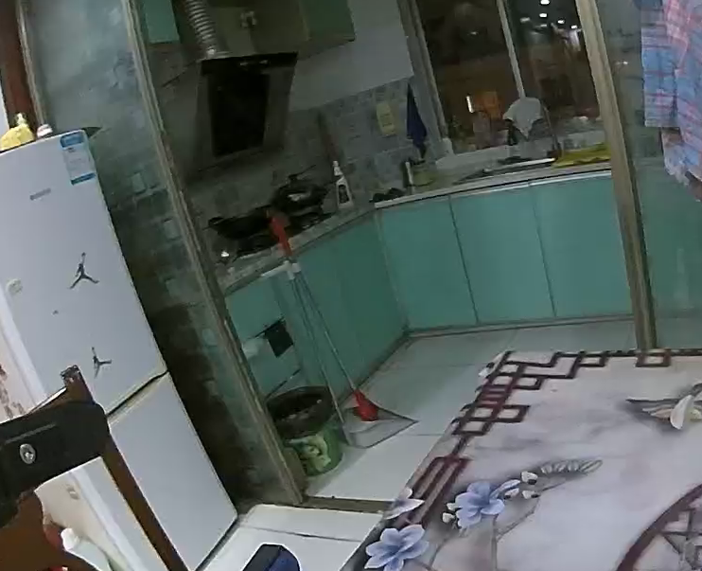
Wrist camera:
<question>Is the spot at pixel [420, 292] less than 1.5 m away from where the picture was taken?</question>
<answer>no</answer>
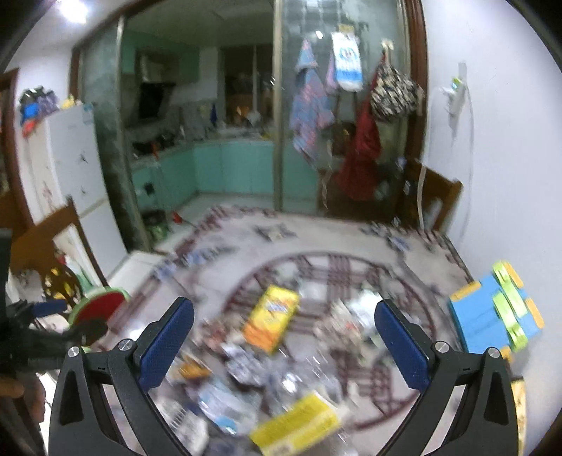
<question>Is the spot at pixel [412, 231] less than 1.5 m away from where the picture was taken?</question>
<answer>yes</answer>
